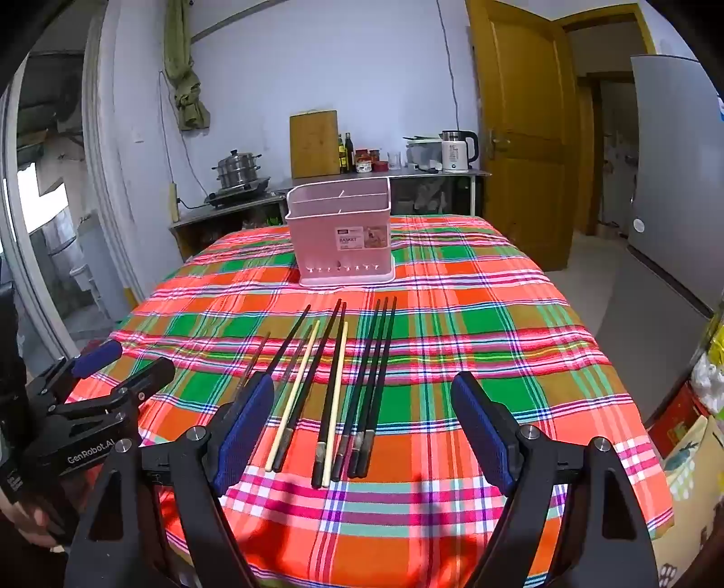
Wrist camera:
estimated depth of the surface at 483,405	9 cm
the surface at 311,157 z-depth	159 cm
depth of the surface at 213,209	137 cm
shallower of the surface at 170,241 and the surface at 575,341	The surface at 575,341
